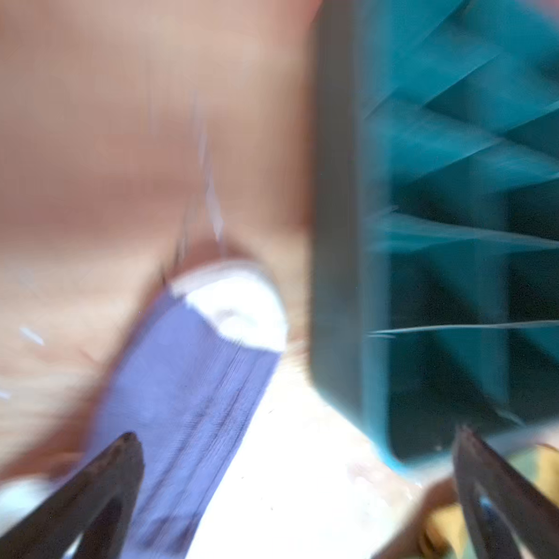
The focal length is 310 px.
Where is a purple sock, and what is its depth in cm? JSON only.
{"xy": [189, 381], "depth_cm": 19.1}
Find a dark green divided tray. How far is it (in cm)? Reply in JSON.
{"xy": [425, 86], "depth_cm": 24.4}
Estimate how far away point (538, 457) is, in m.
0.30
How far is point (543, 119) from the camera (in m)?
0.29
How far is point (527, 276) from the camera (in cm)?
29.2
